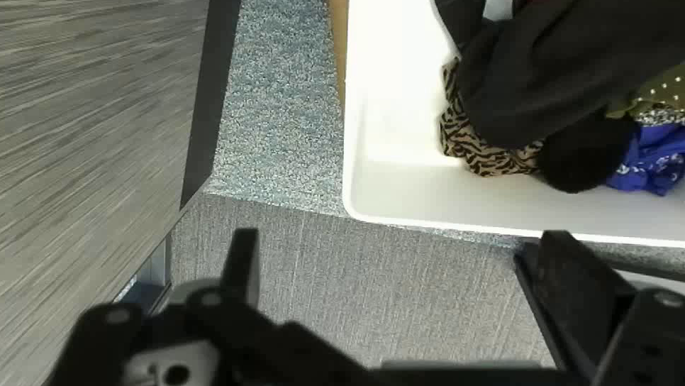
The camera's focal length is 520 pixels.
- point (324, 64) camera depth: 1313 mm
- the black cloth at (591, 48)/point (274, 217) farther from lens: point (274, 217)
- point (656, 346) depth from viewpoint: 97 mm
